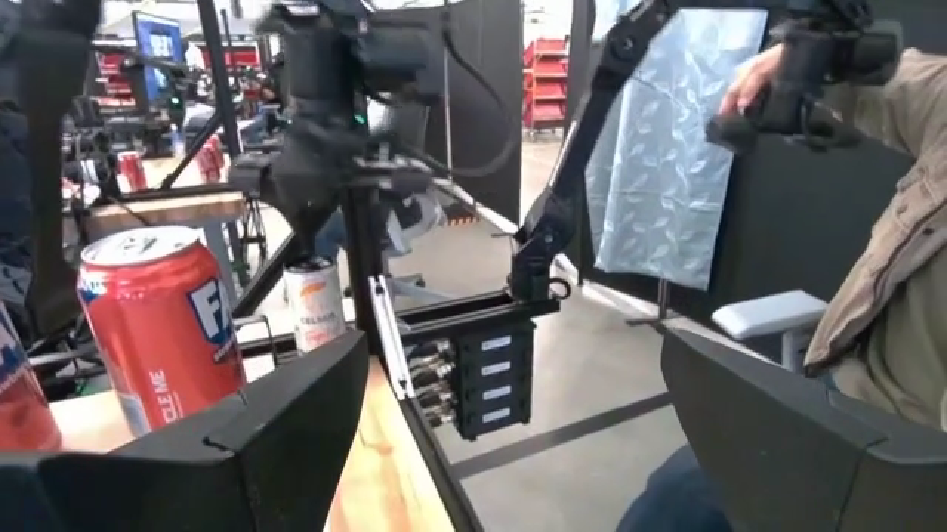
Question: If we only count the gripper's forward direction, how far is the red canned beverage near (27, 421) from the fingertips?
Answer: Estimated 0.11 m.

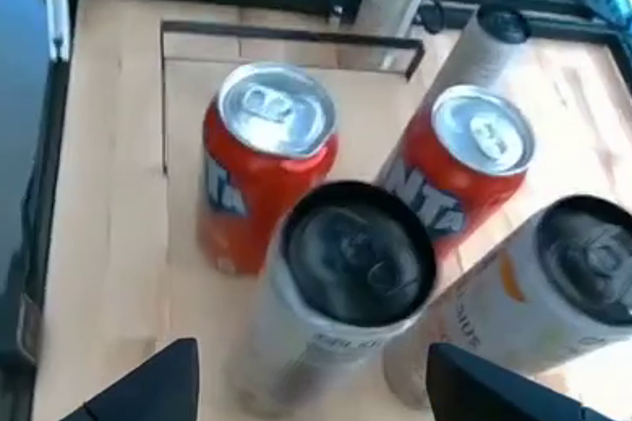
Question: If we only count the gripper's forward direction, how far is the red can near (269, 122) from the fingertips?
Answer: Estimated 0.15 m.

